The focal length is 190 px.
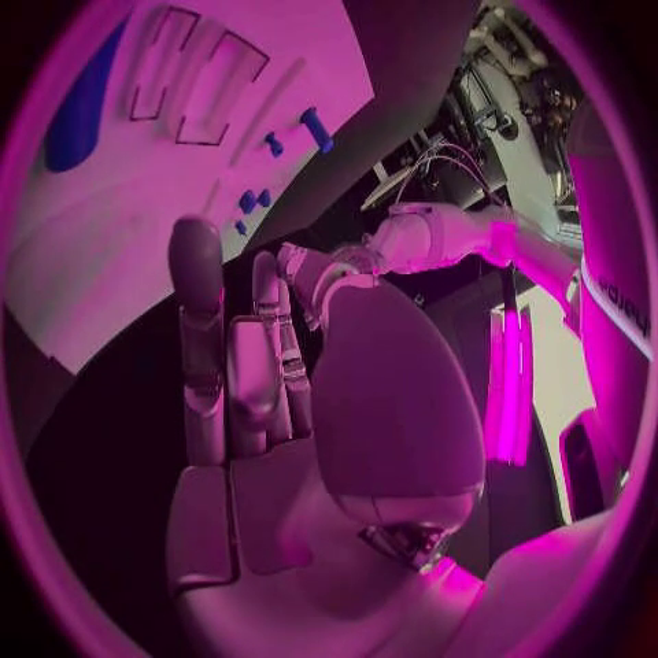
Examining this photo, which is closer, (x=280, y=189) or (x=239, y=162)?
(x=239, y=162)

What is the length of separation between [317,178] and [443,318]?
256.5 cm

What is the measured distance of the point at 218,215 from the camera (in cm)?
20.9

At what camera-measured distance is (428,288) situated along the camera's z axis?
96.93 inches

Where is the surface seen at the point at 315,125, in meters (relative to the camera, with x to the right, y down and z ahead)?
(-0.010, -0.175, 0.151)

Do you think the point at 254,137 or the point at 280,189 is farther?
the point at 280,189

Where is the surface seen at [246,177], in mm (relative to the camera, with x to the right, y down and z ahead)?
(-98, -151, 186)

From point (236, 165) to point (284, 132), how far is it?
0.062 meters

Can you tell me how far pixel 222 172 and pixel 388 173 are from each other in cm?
146.6

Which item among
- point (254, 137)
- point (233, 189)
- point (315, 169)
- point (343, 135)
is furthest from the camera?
point (315, 169)

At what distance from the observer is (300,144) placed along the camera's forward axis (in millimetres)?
204

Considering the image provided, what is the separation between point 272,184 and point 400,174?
133.6 cm

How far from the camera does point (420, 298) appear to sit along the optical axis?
2536 millimetres

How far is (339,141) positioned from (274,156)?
18.6cm

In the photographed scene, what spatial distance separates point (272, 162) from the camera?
0.644 feet

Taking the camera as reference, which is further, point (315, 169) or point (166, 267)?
point (315, 169)

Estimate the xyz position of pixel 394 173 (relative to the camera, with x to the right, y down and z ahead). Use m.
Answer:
(0.532, -0.964, 1.167)

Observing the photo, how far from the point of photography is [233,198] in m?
0.202

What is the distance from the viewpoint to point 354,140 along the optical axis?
0.292 m

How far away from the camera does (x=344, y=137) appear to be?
262 mm

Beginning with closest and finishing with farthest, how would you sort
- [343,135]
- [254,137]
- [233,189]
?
[254,137], [233,189], [343,135]

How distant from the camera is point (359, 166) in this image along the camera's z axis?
46.7 cm

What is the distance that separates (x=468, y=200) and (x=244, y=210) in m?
1.530
